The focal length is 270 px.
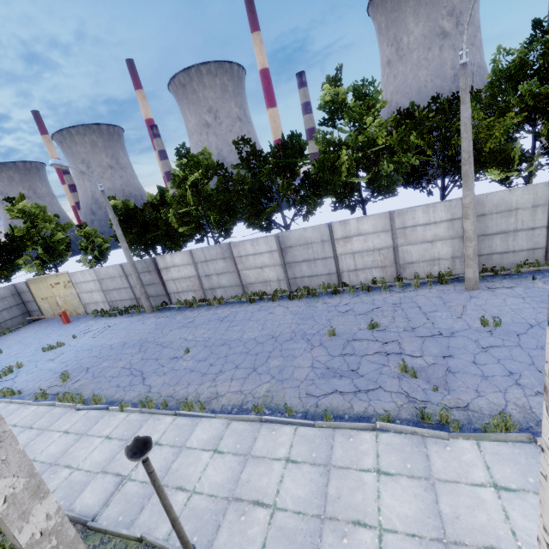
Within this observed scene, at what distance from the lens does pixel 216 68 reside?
77125mm

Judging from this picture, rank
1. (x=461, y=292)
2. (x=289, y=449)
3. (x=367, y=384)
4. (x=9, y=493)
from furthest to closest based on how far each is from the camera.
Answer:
(x=461, y=292), (x=367, y=384), (x=289, y=449), (x=9, y=493)

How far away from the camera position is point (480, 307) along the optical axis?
412 inches

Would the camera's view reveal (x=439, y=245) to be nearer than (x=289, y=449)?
No

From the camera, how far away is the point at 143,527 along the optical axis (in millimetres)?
5742

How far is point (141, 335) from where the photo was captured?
624 inches

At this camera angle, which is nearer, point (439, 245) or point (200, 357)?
point (200, 357)

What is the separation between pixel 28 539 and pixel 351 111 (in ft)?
59.0

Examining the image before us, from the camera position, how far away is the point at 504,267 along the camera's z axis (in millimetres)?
12781

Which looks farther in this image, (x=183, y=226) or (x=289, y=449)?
(x=183, y=226)

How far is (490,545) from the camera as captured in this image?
4.27 metres

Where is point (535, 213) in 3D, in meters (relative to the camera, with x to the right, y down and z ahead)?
(11.11, -2.61, 11.67)

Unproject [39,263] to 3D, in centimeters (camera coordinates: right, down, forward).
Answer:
(-2398, -110, 2806)

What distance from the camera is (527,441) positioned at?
5496 millimetres

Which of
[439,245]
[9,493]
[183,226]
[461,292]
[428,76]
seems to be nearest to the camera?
[9,493]

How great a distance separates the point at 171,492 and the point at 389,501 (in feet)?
15.6

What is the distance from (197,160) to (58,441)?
17.2m

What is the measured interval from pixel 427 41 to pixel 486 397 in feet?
268

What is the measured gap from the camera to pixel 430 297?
12125 millimetres

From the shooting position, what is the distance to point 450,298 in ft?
37.7

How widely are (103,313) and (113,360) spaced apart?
9.60 metres

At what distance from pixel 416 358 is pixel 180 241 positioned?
727 inches

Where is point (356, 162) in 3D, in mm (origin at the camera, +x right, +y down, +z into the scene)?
(4691, -6410, 15719)
